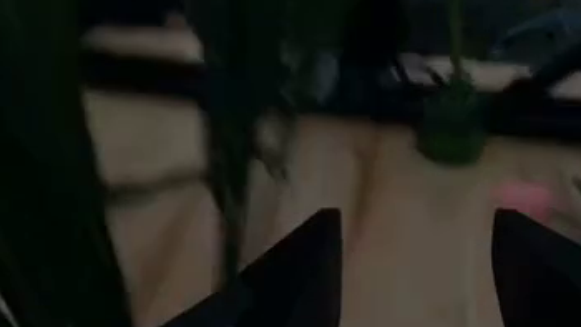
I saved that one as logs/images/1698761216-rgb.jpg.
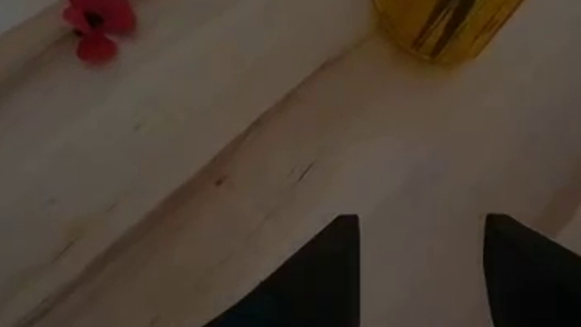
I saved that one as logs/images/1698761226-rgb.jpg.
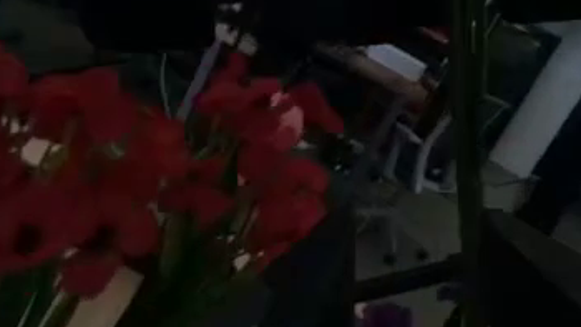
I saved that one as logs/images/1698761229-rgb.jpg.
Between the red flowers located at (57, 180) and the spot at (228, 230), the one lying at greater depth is the spot at (228, 230).
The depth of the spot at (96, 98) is 21.7 centimetres.
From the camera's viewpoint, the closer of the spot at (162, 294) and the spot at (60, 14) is the spot at (162, 294).
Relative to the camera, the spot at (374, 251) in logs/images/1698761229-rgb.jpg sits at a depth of 317.0 centimetres.
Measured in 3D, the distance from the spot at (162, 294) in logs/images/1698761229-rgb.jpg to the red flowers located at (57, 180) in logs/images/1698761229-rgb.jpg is 10.0 centimetres.
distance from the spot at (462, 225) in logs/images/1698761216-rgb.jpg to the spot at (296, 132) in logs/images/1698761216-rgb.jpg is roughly 20.7 centimetres
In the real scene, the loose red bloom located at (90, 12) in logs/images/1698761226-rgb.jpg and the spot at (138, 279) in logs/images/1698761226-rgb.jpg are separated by 11.3 centimetres, point to point.
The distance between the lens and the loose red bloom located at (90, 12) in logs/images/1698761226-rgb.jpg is 23.9 centimetres.
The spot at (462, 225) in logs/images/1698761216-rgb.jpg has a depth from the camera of 42.7 centimetres.
